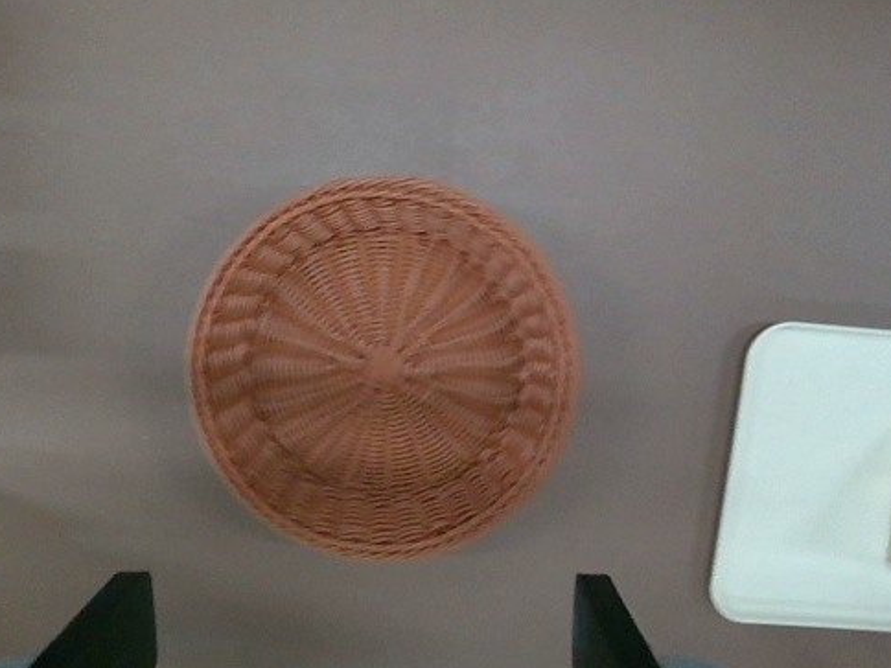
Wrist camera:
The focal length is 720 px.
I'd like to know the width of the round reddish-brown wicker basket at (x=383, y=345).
287 mm.
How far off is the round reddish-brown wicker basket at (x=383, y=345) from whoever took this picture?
572 mm.
